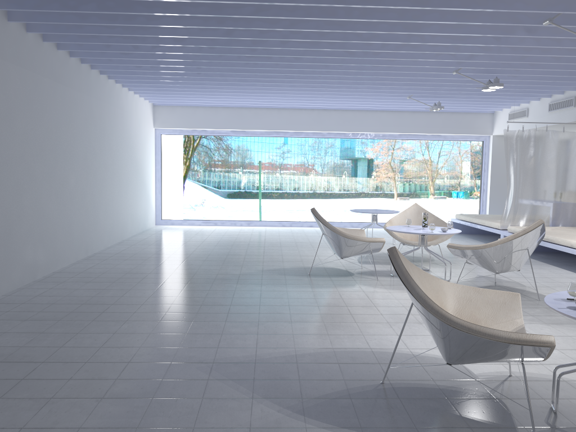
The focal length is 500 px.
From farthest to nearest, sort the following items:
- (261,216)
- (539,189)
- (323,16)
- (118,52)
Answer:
(261,216), (539,189), (118,52), (323,16)

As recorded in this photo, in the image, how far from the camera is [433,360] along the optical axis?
10.1 ft

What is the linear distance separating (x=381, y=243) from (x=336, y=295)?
93 centimetres

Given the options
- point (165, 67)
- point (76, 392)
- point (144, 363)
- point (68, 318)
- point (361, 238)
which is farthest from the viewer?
point (165, 67)

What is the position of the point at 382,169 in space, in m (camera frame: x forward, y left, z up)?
(12.15, -2.31, 1.14)

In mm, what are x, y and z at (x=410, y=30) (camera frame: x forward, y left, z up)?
(4623, -1134, 1723)

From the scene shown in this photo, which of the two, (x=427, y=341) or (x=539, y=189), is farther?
(x=539, y=189)

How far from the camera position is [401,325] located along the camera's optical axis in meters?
3.79

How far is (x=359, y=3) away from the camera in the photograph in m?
3.90

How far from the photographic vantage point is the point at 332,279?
17.7 feet

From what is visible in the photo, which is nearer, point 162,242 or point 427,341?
point 427,341

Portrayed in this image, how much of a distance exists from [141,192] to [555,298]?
7927 millimetres

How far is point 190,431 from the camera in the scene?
2194 mm

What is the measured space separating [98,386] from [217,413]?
72cm

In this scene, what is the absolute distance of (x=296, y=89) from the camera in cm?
807

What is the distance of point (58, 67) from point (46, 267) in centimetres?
222

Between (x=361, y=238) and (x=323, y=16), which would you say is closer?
(x=323, y=16)

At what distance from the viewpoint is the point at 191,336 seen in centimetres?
345

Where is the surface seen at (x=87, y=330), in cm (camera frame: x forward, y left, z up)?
(354, 142, -81)

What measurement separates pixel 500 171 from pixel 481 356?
29.7 ft

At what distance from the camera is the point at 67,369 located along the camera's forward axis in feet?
9.34

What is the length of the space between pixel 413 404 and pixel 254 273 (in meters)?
3.32

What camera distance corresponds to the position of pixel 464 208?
12309 mm
